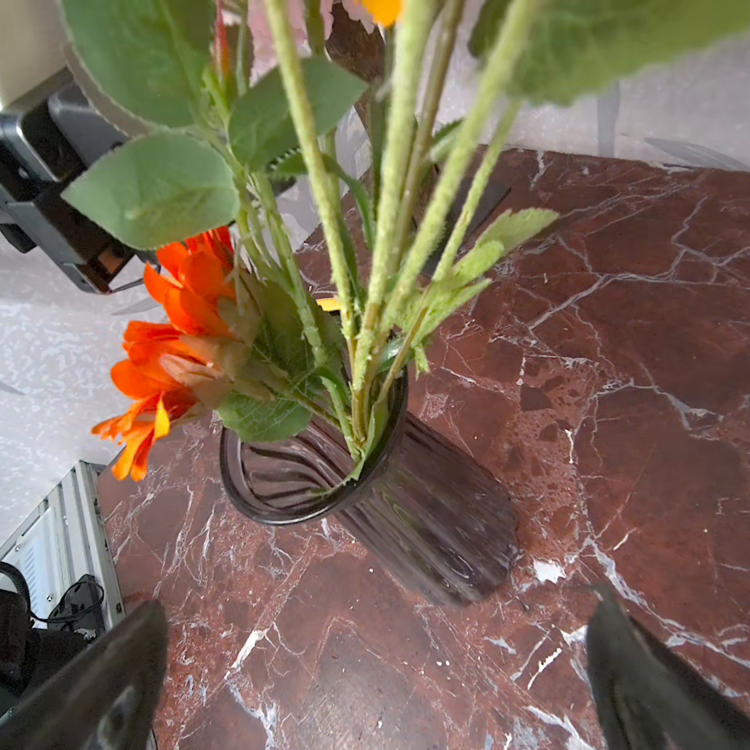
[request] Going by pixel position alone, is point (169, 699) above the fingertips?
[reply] No.
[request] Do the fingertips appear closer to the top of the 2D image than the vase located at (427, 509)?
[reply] No.
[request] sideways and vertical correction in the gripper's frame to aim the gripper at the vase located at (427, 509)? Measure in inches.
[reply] Right by 1.0 inches, down by 2.7 inches.
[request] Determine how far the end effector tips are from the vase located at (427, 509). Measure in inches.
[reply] 5.2 inches.
